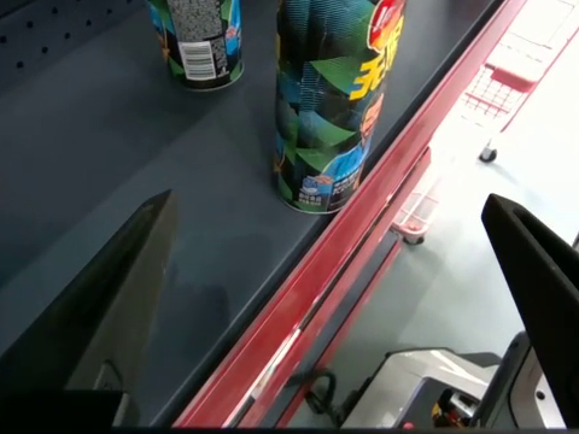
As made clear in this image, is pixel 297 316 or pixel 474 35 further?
pixel 474 35

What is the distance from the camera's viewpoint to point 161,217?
112 mm

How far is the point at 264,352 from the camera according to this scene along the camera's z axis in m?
0.262

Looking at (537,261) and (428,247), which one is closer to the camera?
(537,261)

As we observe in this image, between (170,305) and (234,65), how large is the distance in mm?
209

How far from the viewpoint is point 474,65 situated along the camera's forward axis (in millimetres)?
425

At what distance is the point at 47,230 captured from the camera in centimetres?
28.5

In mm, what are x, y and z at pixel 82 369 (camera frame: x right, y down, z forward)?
(-37, 27, 71)

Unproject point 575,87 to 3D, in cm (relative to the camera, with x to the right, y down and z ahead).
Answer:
(138.5, -62.7, 186.6)

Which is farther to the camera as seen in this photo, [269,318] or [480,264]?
[480,264]

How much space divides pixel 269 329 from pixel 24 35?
320 millimetres

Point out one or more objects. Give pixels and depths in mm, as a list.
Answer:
- red cart [527,48]: 750 mm

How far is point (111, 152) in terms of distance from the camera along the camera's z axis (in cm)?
32.2

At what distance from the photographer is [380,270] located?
3.963ft

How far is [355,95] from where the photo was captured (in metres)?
0.202

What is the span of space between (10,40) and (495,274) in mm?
1410

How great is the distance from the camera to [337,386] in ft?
3.698

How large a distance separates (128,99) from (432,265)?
3.943 ft
